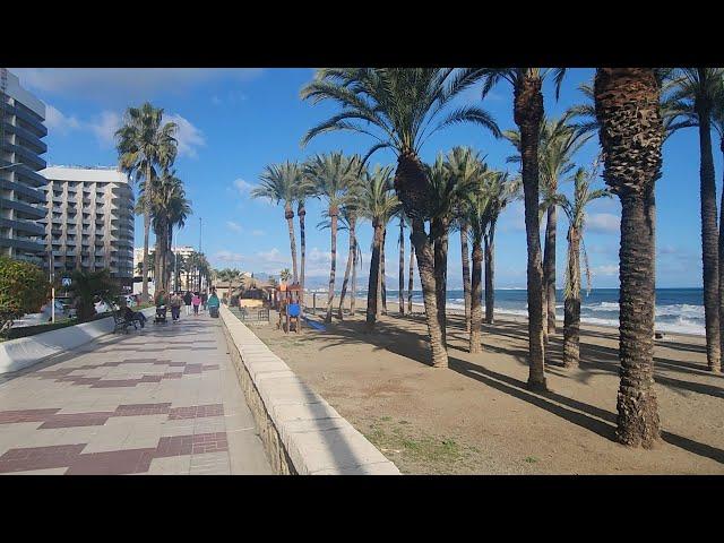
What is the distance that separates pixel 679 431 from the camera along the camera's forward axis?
6605 millimetres

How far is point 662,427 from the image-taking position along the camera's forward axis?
6801 mm

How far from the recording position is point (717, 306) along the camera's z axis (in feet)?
39.9

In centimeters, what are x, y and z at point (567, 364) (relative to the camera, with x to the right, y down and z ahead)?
(493, 224, 1166)

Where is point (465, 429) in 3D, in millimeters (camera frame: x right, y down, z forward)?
(1381, 2105, 6480)

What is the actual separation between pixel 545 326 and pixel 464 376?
25.3 feet

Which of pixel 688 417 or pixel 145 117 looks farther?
pixel 145 117

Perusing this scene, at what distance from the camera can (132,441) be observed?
5473 mm

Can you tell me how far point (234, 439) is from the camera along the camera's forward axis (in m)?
5.71

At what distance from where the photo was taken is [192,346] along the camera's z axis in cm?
1462

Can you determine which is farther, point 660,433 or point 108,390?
point 108,390

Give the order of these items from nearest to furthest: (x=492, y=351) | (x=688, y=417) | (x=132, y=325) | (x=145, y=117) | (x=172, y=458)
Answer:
1. (x=172, y=458)
2. (x=688, y=417)
3. (x=492, y=351)
4. (x=132, y=325)
5. (x=145, y=117)

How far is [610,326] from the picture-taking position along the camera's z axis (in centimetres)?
3056

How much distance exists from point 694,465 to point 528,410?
250 cm

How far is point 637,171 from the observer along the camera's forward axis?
606 centimetres

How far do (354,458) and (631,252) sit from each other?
4.73 meters

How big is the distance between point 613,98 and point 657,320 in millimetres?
42753

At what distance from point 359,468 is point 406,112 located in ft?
34.9

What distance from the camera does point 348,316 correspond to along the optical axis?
34.7 metres

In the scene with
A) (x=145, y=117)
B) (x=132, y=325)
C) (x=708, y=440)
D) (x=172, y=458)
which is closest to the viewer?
(x=172, y=458)

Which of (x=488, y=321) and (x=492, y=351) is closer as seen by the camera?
(x=492, y=351)

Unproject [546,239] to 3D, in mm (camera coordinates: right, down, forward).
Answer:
(7044, -1228, 18500)

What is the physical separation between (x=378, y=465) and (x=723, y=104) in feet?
47.3
